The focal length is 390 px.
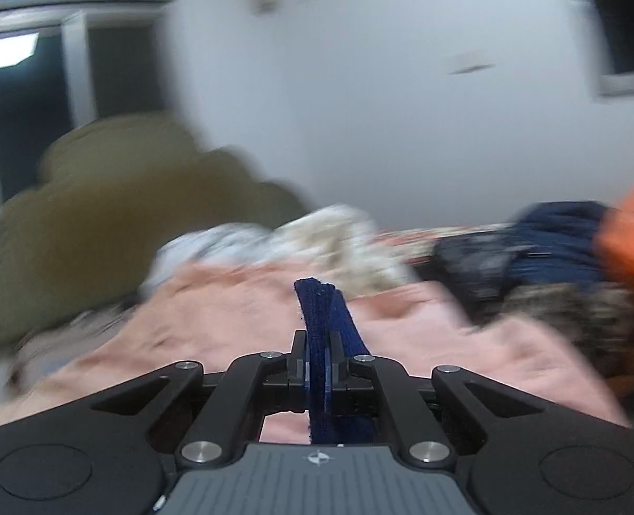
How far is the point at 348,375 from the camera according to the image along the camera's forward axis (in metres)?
0.10

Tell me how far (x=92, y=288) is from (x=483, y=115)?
185.8cm

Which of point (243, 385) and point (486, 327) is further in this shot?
point (486, 327)

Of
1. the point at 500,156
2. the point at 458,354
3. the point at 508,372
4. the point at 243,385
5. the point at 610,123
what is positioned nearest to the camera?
the point at 243,385

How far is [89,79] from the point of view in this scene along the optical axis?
1.47 meters

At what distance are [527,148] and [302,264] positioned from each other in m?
1.30

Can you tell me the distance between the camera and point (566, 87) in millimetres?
1268

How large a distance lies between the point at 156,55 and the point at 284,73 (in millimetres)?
808

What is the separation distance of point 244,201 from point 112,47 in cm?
109.3

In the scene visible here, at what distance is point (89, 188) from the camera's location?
141.4 centimetres

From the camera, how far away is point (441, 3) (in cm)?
147.4

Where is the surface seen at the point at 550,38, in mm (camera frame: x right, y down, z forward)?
(995, -919, 1232)

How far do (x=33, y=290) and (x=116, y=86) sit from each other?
40.34 inches

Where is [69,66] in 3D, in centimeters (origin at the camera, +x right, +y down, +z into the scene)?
(-117.6, -89.2, 140.0)

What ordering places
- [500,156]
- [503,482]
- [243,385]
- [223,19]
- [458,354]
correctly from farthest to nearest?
[223,19] > [500,156] > [458,354] > [243,385] > [503,482]

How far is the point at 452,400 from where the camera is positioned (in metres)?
0.07

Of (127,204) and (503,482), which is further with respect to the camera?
(127,204)

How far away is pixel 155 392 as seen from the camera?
7.8cm

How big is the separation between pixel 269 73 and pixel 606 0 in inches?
74.13

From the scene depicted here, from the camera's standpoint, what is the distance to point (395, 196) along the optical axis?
201.0 cm

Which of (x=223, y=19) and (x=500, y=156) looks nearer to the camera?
(x=500, y=156)

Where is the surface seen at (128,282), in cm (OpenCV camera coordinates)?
(-81.4, 11.2, 153.8)

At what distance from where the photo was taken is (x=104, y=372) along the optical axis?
59.1cm
